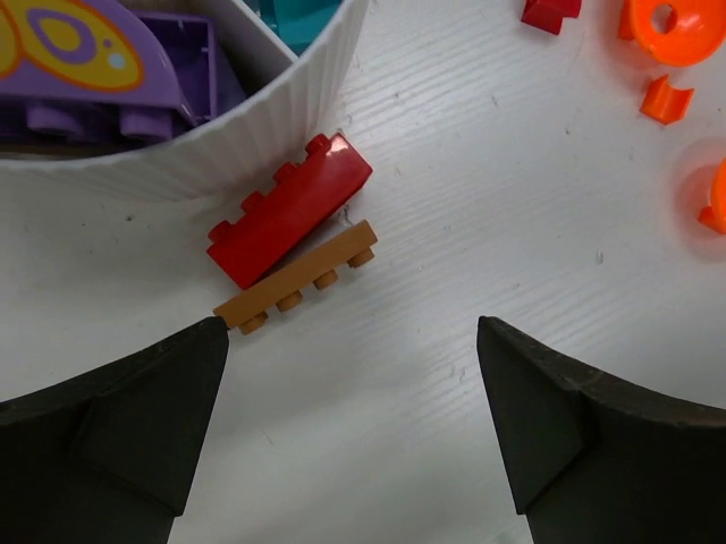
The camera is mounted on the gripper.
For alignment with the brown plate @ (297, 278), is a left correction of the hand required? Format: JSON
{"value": true}

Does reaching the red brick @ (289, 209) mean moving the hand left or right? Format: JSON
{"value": "left"}

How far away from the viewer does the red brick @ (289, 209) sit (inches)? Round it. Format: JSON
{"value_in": 6}

